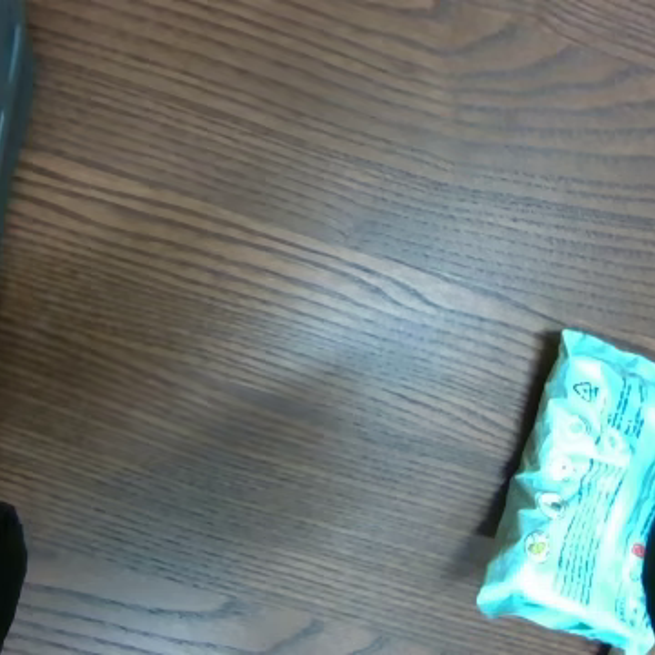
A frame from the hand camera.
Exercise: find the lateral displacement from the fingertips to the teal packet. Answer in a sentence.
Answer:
The TCP must translate sideways to align with the teal packet, by 13 cm right.
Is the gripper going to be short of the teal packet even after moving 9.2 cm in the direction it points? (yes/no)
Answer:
Yes.
